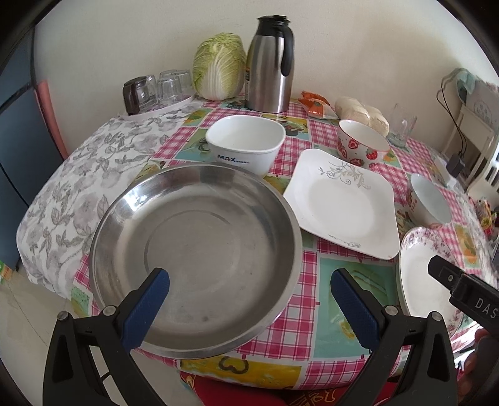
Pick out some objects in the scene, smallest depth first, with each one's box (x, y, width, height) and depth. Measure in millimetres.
1. white square plate: [283, 149, 117, 111], 256 mm
2. strawberry print bowl: [337, 120, 53, 48], 270 mm
3. white round bowl: [206, 115, 80, 61], 318 mm
4. orange plastic packet: [298, 91, 40, 28], 415 mm
5. clear glass cup: [158, 74, 24, 33], 424 mm
6. white tray: [120, 95, 75, 26], 430 mm
7. clear glass cup: [141, 75, 16, 36], 454 mm
8. clear glass cup: [175, 70, 20, 29], 455 mm

